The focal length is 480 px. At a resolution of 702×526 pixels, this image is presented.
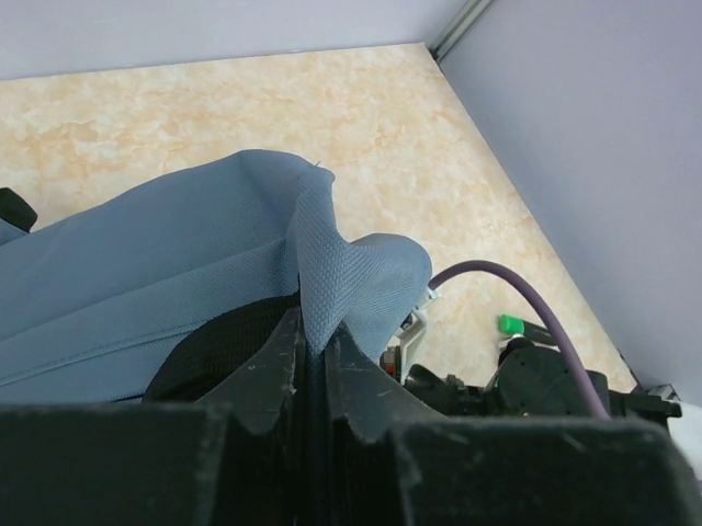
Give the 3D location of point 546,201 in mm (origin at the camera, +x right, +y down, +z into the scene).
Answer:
(354, -113, 889)

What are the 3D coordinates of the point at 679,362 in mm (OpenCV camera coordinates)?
(539, 164, 818)

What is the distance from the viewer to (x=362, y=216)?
658 mm

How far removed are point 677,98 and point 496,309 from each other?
1.292ft

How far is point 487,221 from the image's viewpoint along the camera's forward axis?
78.6cm

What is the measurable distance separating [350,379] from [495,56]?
918 millimetres

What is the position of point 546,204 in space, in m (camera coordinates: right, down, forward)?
(0.354, -0.107, 0.889)

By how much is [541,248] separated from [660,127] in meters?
0.241

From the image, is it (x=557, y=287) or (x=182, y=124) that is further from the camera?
(x=557, y=287)

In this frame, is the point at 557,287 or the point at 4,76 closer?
the point at 4,76

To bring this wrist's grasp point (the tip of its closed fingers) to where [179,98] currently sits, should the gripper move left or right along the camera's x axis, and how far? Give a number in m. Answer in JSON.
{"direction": "left", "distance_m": 0.206}

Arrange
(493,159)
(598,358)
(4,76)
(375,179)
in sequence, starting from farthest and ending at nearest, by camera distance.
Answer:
(493,159)
(598,358)
(375,179)
(4,76)

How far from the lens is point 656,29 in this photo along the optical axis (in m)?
0.697

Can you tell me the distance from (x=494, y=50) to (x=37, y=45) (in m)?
0.731

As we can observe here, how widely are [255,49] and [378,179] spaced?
25.7 cm

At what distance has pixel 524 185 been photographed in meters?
0.891

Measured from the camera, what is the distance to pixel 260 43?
2.168 feet

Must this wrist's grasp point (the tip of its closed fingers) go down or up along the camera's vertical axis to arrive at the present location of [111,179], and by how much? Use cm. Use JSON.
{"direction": "up", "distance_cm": 11.2}

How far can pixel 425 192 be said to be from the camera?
2.427ft

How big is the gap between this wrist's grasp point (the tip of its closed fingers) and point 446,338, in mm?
532

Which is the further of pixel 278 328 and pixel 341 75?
pixel 341 75

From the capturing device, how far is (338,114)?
714mm

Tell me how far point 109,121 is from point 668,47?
75.5 centimetres

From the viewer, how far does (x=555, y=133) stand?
846mm

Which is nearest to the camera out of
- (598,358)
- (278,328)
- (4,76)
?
(278,328)

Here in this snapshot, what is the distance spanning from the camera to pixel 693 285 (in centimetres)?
76.8

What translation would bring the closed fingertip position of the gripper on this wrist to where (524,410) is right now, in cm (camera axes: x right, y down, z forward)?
(11.7, 7.1, 14.8)
